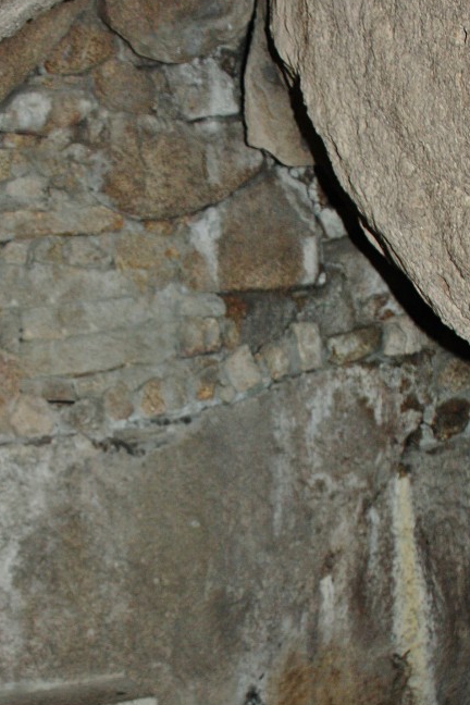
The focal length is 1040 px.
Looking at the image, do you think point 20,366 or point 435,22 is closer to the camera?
point 435,22

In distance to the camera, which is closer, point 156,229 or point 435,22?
point 435,22

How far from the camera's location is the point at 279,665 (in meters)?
3.32

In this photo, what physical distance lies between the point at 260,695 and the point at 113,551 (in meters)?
0.72

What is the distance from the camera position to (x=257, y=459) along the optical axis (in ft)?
10.7

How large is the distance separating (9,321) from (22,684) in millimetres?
1057

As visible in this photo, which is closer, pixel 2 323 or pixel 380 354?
pixel 2 323

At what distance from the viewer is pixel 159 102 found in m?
3.10

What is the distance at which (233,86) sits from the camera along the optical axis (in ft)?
10.5

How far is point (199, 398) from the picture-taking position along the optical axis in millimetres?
3192

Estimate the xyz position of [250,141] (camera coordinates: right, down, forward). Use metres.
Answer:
(0.05, -0.64, 3.22)

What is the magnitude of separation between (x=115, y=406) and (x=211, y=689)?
95 cm

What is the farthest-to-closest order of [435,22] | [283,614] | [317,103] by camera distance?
[283,614] → [317,103] → [435,22]

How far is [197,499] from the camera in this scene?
3.17 meters

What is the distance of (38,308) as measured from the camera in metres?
2.96

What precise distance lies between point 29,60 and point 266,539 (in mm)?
1592

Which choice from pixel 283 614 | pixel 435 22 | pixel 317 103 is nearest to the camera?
pixel 435 22

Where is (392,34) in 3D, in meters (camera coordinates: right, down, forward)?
(0.35, -0.70, 2.38)

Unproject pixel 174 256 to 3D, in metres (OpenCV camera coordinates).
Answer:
(-0.18, -0.29, 3.15)

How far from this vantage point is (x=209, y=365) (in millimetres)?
3208

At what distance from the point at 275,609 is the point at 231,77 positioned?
5.44 ft

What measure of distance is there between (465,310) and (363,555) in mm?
1251

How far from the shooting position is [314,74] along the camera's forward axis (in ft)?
9.04
